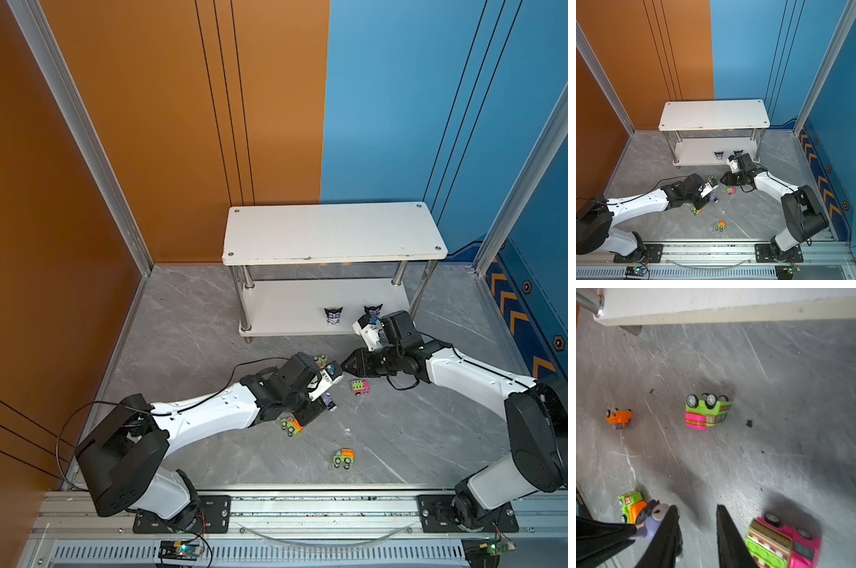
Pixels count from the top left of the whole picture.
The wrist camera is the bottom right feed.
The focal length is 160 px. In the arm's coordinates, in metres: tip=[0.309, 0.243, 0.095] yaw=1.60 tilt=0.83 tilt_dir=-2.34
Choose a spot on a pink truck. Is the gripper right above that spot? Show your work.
Pink truck: pixel (782, 542)
Where the gripper would land: (743, 482)
Error right in the image ~ 0.039 m
Error up in the image ~ -0.026 m
Image right, in the arm's axes = (cos(yaw), sin(yaw)) = (cos(1.60), sin(1.60)) = (-0.029, 1.000)
Image up, in the arm's axes = (-sin(yaw), cos(yaw)) = (-1.000, -0.029)
Move = error right * image right + error up * image up = 0.039 * (-0.029, 1.000) + (-0.026) * (-1.000, -0.029) = (0.025, 0.040) m
Goal = tip + move = (0.309, 0.243) + (0.025, 0.040) = (0.334, 0.283) m
Distance to move = sqrt(0.025**2 + 0.040**2) = 0.047 m
Lined up (within 0.02 m)? 0.047 >= 0.02, so no
